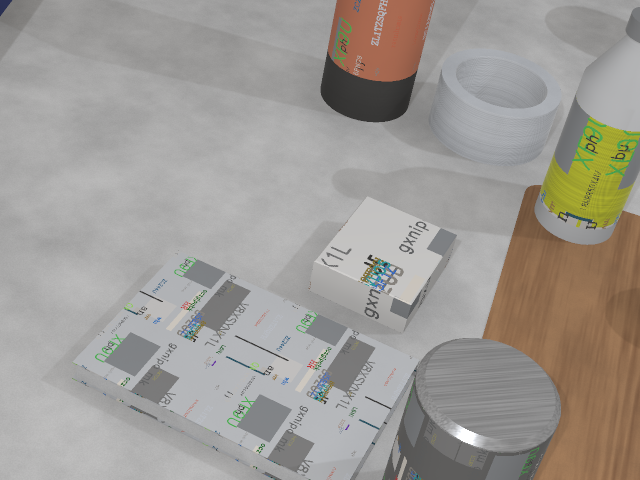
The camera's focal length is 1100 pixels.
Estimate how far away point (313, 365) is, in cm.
67.1
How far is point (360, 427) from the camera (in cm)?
64.0
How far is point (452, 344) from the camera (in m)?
0.566
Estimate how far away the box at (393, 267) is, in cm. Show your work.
Actual size ≈ 7.5 cm
Endpoints: (332, 239), (433, 285)
Size in pixels = √((433 - 332)² + (285 - 239)²) = 111 px
Depth = focal length · actual size / size in pixels = 1100 · 7.5 / 111 = 74.3 cm
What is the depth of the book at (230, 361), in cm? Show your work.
Actual size ≈ 17.6 cm
Endpoints: (123, 308), (379, 436)
Size in pixels = √((379 - 123)² + (436 - 308)²) = 286 px
Depth = focal length · actual size / size in pixels = 1100 · 17.6 / 286 = 67.7 cm
